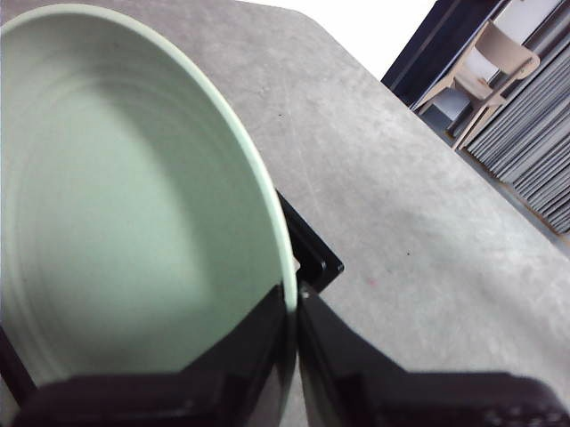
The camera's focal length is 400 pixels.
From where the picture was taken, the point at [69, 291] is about 7in away.
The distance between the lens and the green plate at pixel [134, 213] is 7in.
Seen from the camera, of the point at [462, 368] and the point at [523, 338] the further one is the point at [523, 338].
